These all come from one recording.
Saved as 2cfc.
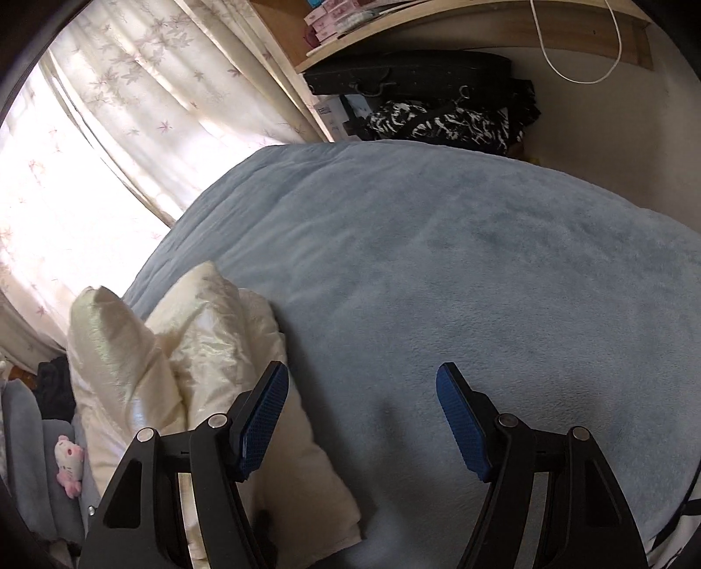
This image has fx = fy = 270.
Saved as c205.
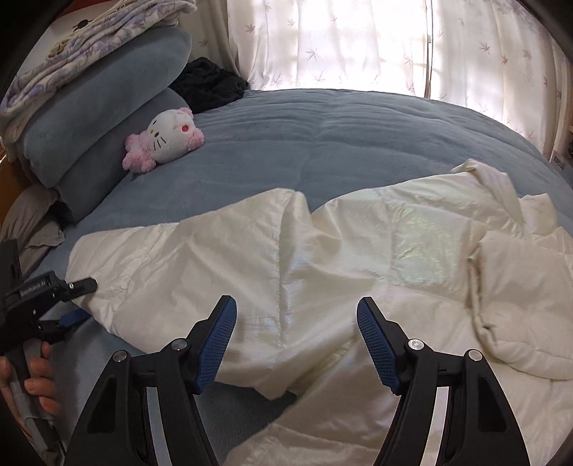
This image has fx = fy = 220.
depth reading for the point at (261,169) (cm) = 42.5
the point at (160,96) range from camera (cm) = 65.7
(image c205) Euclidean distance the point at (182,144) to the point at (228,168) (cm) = 22.7
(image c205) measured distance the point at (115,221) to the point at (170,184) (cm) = 17.5
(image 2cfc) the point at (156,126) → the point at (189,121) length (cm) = 20.4
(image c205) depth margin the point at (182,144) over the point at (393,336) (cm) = 45.2
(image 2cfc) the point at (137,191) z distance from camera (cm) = 106.5
